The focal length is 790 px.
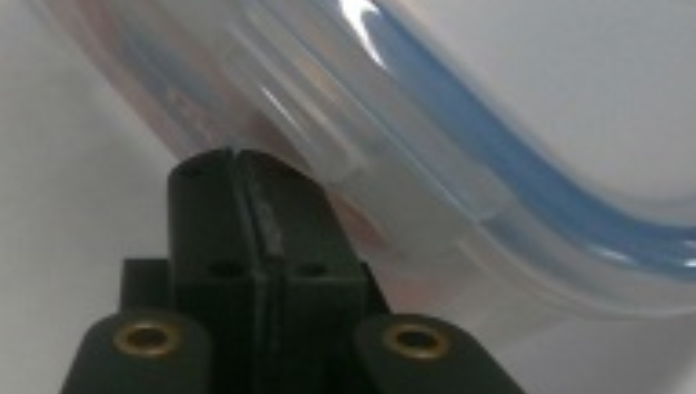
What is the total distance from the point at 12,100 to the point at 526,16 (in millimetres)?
105

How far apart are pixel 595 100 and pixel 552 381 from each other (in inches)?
2.33

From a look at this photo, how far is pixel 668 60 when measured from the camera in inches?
7.10

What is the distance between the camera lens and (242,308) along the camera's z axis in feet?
0.271

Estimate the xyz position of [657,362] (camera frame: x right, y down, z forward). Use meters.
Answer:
(0.052, 0.029, 0.150)

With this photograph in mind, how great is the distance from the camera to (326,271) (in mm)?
85

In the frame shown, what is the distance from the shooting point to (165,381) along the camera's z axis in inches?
2.71

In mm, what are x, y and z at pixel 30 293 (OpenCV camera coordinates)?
(-51, 15, 119)

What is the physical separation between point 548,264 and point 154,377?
36 mm

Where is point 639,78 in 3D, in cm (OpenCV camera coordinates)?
(5.7, -2.4, 17.6)

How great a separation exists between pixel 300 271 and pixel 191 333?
0.59 inches

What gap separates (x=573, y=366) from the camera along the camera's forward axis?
0.145 metres

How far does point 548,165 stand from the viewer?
0.241ft

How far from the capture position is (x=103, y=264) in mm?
125

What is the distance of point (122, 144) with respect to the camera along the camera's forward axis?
135 mm

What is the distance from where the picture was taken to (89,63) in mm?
140

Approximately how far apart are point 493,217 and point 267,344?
27 millimetres
